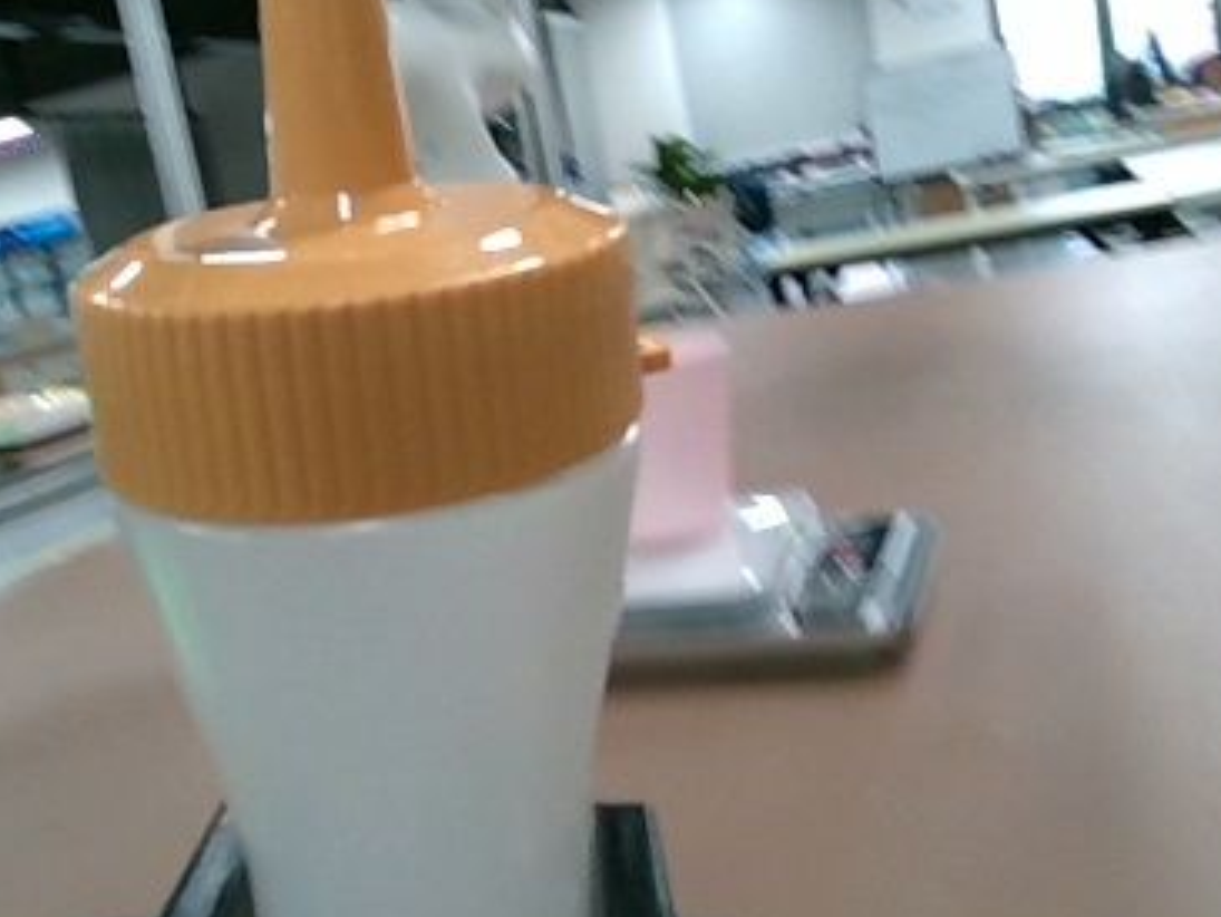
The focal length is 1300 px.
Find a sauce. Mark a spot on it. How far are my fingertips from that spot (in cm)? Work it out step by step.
Where the fingertips would meet: at (445, 875), depth ~ 16.4 cm
Sauce: at (393, 701), depth ~ 10.2 cm
Ahead = object depth - fingertip depth = 10.2 - 16.4 = -6.2 cm
Right of the fingertips ~ 0.0 cm
Down from the fingertips ~ -3.6 cm
Distance = sqrt(ahead**2 + right**2 + down**2) = sqrt((-6.2)**2 + 0.0**2 + (-3.6)**2) = 7.2 cm
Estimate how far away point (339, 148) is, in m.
0.106
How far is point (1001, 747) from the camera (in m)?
0.408
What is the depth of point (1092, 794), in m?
0.368
